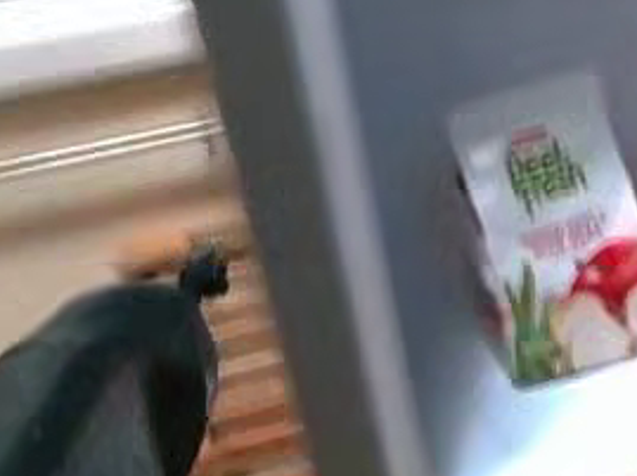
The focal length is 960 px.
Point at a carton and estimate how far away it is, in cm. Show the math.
Pixel: (557, 230)
Opposite edges: (514, 87), (597, 369)
Span in the image = sqrt((597 - 514)^2 + (369 - 87)^2) = 294 px
Real span ≈ 12.6 cm
Distance from the camera = focal length * real span / span in the image = 960 * 12.6 / 294 = 41.1 cm
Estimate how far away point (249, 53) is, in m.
0.260
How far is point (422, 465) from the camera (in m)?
0.333
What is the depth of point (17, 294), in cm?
70.7
